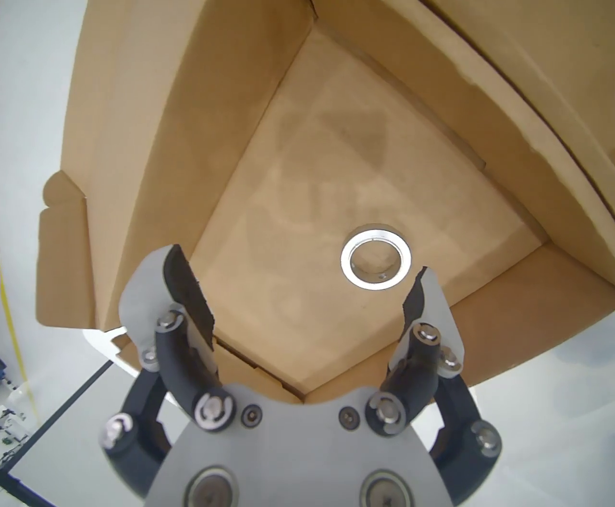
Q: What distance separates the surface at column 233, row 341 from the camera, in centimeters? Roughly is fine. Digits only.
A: 27
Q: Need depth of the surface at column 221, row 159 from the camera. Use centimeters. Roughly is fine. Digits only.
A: 15
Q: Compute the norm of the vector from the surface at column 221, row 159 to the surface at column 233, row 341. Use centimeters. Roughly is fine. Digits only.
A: 20
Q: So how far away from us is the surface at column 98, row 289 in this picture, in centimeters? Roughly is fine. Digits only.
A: 22
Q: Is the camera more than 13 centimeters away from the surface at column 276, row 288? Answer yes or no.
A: yes
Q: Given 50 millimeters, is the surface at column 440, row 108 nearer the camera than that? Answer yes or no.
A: no
